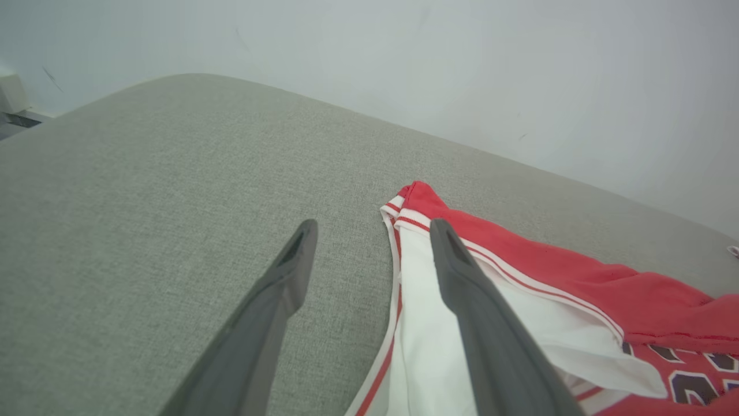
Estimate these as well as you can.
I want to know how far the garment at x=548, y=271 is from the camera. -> In camera coordinates, the garment at x=548, y=271 has a depth of 214 millimetres.
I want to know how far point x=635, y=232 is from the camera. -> In camera coordinates, point x=635, y=232 has a depth of 338 millimetres.
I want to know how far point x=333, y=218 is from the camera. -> In camera coordinates, point x=333, y=218 has a depth of 217 millimetres.
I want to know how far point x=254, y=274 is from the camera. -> In camera coordinates, point x=254, y=274 has a depth of 171 millimetres.
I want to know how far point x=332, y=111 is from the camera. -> In camera coordinates, point x=332, y=111 has a depth of 377 millimetres.
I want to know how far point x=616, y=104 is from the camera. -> In camera coordinates, point x=616, y=104 has a depth of 518 millimetres.
